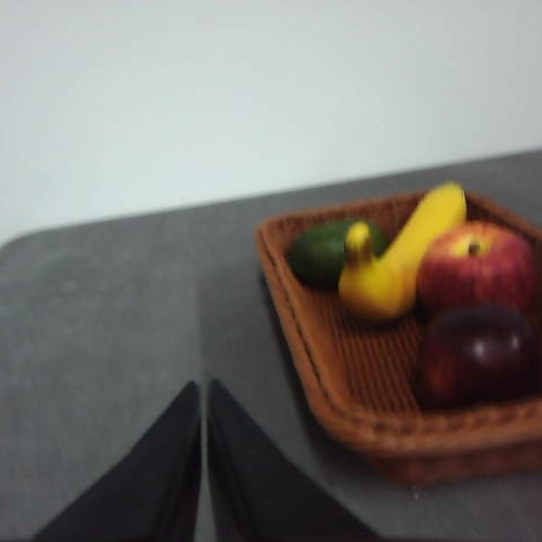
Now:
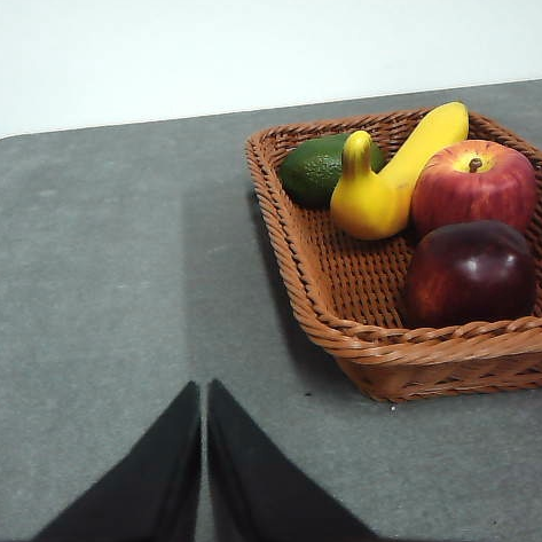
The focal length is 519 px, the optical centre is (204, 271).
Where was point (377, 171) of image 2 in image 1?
[380, 255]
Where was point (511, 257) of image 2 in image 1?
[516, 340]
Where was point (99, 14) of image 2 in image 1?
[113, 118]
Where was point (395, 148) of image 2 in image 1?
[396, 231]
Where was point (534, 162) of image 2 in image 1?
[532, 241]
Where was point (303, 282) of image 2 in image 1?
[315, 374]
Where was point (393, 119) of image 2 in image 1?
[393, 204]
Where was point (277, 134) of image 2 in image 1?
[284, 223]
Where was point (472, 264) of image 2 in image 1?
[479, 348]
